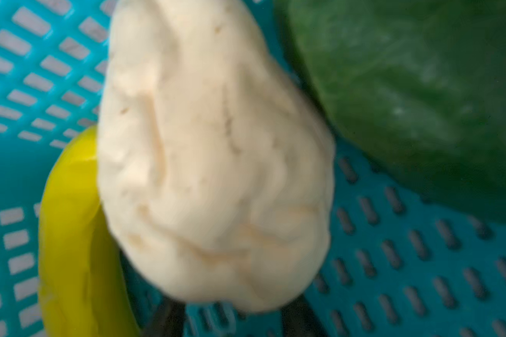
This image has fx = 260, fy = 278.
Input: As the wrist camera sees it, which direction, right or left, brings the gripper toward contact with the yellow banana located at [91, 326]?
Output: left
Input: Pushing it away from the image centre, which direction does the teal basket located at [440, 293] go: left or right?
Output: right
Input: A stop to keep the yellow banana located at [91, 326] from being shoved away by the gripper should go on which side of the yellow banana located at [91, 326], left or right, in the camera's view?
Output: left
